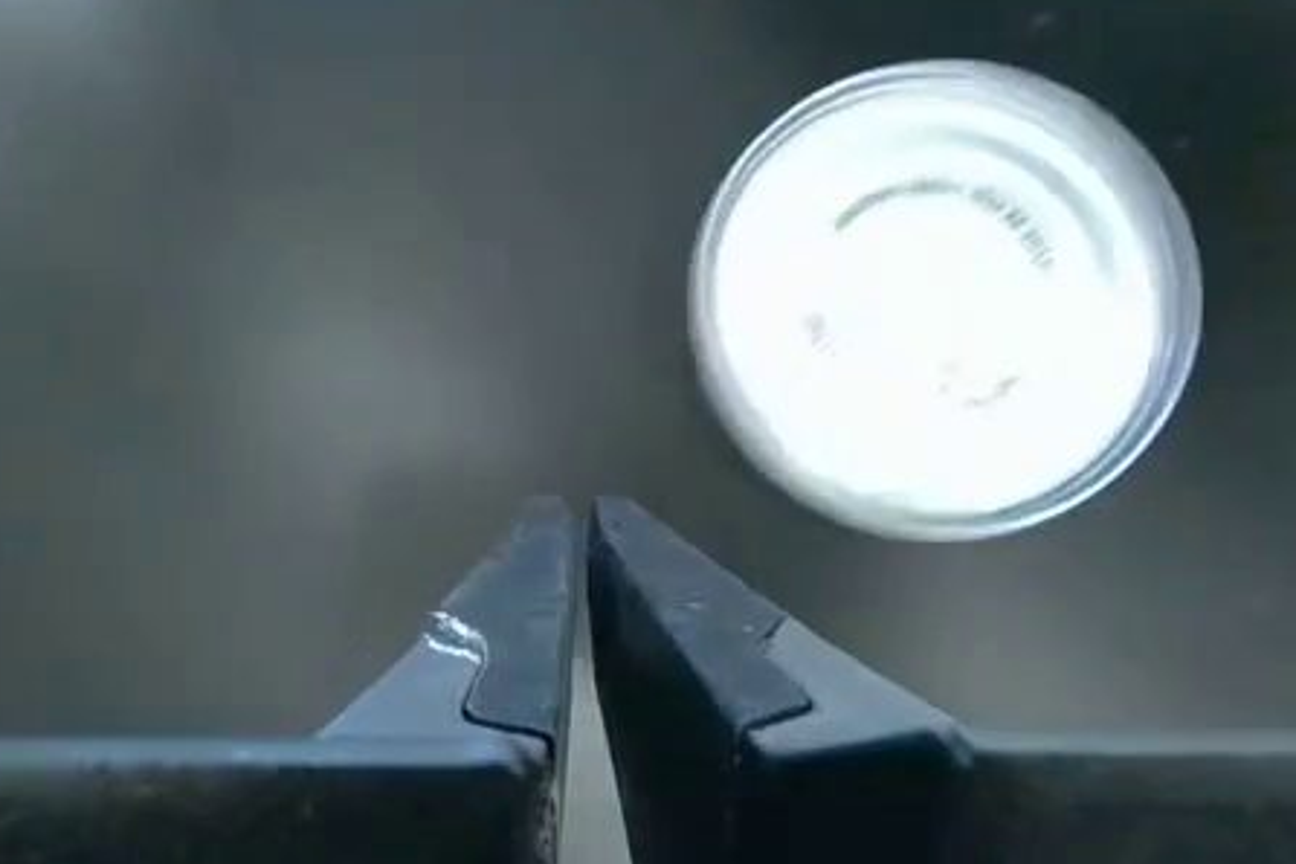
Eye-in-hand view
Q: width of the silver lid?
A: ~10.5 centimetres
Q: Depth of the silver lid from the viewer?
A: ~20.1 centimetres
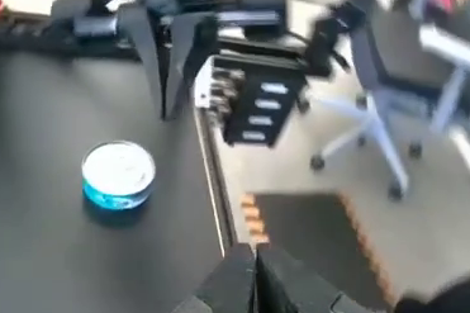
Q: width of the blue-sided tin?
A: ~8.3 centimetres
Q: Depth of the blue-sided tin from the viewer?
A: ~48.2 centimetres
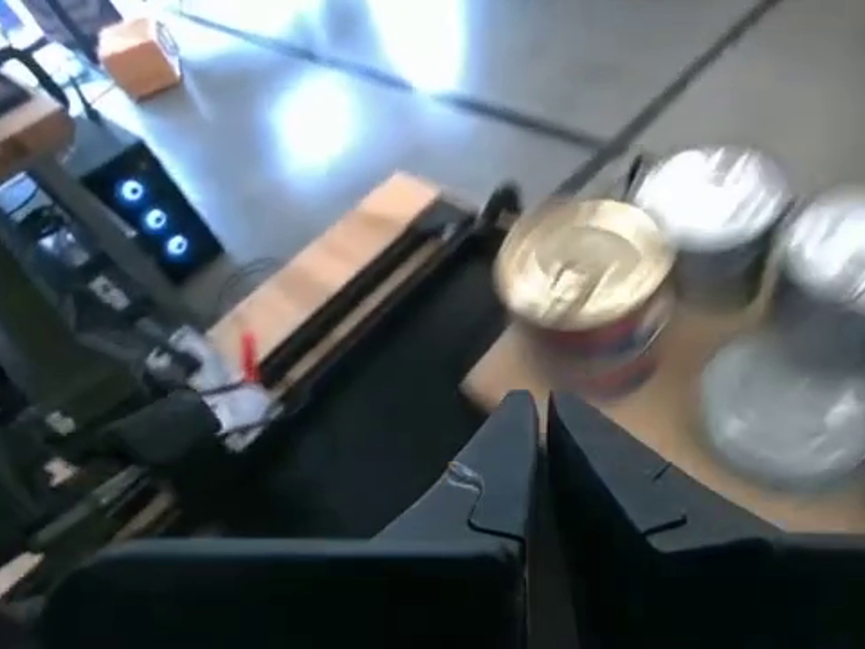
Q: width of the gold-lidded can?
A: ~8.9 centimetres
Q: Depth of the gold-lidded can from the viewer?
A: ~30.0 centimetres
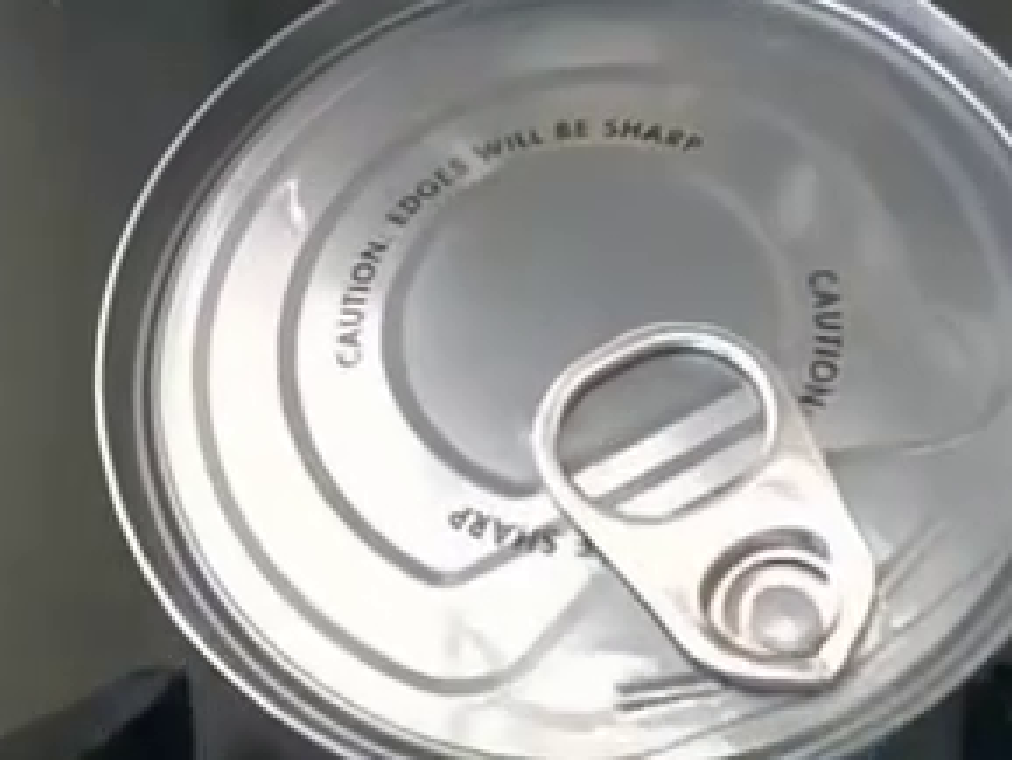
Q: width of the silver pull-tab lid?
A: ~2.1 centimetres
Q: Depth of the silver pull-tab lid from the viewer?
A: ~10.3 centimetres
